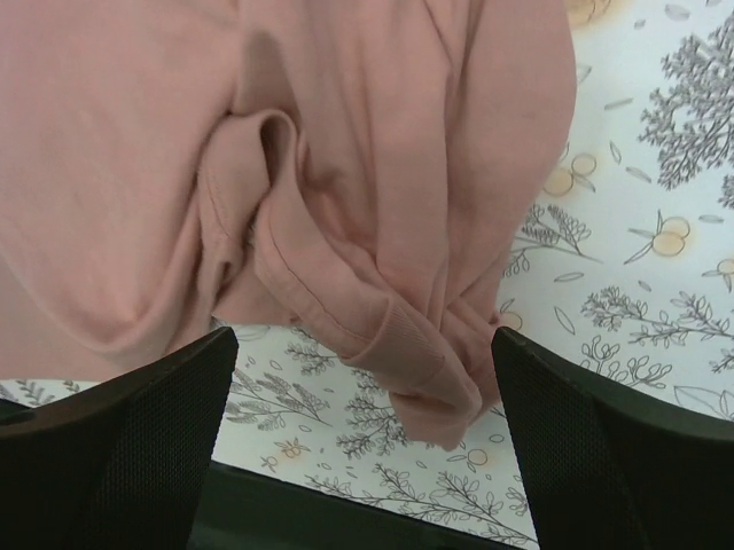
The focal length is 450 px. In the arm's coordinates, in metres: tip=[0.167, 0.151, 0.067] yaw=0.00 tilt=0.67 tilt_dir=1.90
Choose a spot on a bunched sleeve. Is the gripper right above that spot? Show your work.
Bunched sleeve: pixel (423, 355)
Where the gripper would land: (365, 334)
Gap right in the image: about 0.020 m
Gap up in the image: about -0.005 m
Image right, in the arm's axes = (cos(yaw), sin(yaw)) = (cos(0.00), sin(0.00)) = (1.000, 0.000)
Image up, in the arm's axes = (-sin(yaw), cos(yaw)) = (0.000, 1.000)
Move = gap right * image right + gap up * image up = 0.020 * (1.000, 0.000) + (-0.005) * (0.000, 1.000) = (0.020, -0.005) m
Target = tip + move = (0.167, 0.151) + (0.020, -0.005) = (0.187, 0.146) m
Distance to move = sqrt(0.020^2 + (-0.005)^2) = 0.021 m
Lined up (within 0.02 m)? 0.021 >= 0.02, so no
